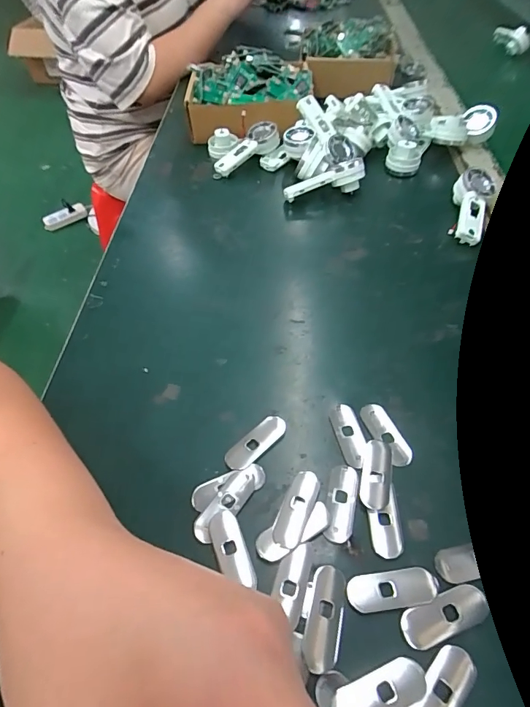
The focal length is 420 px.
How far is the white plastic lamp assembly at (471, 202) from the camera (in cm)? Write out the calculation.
Endpoints: (480, 169), (459, 243)
Actual size ~ 8.1 cm
Size in the image = sqrt((480 - 459)**2 + (243 - 169)**2) = 77 px
Depth = focal length * actual size / size in the image = 420 * 8.1 / 77 = 44.2 cm
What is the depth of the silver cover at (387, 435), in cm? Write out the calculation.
Endpoints: (365, 405), (407, 465)
Actual size ~ 5.2 cm
Size in the image = sqrt((407 - 365)**2 + (465 - 405)**2) = 73 px
Depth = focal length * actual size / size in the image = 420 * 5.2 / 73 = 29.9 cm
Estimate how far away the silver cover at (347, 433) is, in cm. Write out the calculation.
Endpoints: (336, 405), (360, 469)
Actual size ~ 4.9 cm
Size in the image = sqrt((360 - 336)**2 + (469 - 405)**2) = 68 px
Depth = focal length * actual size / size in the image = 420 * 4.9 / 68 = 30.3 cm
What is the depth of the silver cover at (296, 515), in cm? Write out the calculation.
Endpoints: (310, 471), (281, 547)
Actual size ~ 5.3 cm
Size in the image = sqrt((310 - 281)**2 + (547 - 471)**2) = 81 px
Depth = focal length * actual size / size in the image = 420 * 5.3 / 81 = 27.5 cm
